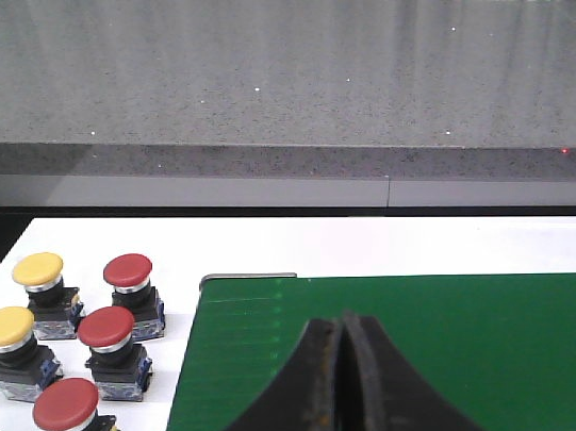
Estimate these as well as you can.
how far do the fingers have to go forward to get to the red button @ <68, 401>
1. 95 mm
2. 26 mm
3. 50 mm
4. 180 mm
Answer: 4
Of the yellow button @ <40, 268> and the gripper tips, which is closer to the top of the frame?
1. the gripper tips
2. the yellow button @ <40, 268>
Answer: 2
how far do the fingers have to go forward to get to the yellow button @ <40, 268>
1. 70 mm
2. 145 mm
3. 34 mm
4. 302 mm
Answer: 4
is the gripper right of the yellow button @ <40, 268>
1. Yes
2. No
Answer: 1
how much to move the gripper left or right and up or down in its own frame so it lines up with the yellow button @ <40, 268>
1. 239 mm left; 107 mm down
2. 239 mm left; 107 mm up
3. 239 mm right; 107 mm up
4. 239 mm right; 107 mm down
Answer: 1
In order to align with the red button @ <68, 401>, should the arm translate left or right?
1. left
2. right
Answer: 1
